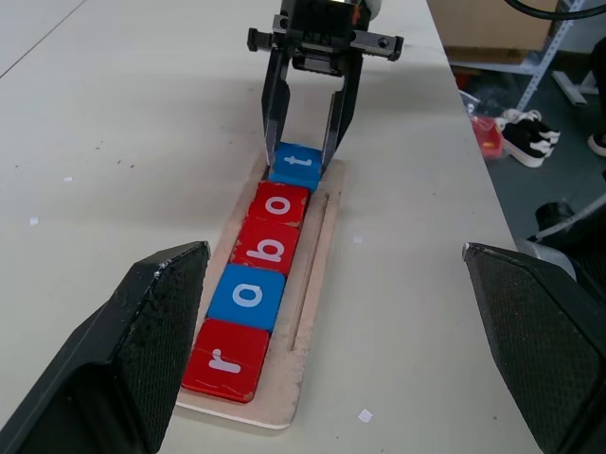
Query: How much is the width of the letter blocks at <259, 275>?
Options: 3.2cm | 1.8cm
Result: 3.2cm
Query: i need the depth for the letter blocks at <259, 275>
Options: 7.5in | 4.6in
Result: 7.5in
